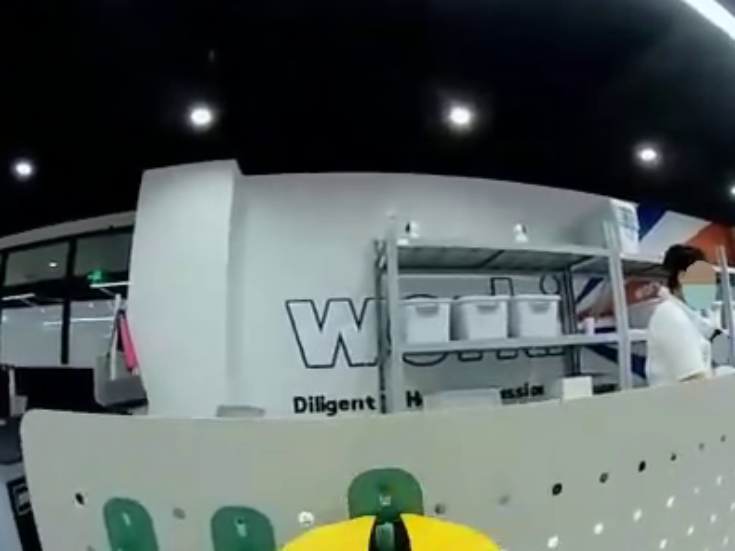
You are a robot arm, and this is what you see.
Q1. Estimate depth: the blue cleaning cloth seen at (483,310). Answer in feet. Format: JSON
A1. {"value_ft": null}

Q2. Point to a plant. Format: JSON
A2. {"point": null}

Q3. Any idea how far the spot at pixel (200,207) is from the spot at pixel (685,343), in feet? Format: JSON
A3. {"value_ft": 9.0}

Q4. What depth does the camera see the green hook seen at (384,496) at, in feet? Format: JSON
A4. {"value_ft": 0.4}

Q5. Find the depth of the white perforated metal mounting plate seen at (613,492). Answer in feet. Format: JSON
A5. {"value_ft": 0.4}

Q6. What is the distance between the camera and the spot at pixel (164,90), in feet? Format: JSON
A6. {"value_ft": 7.6}

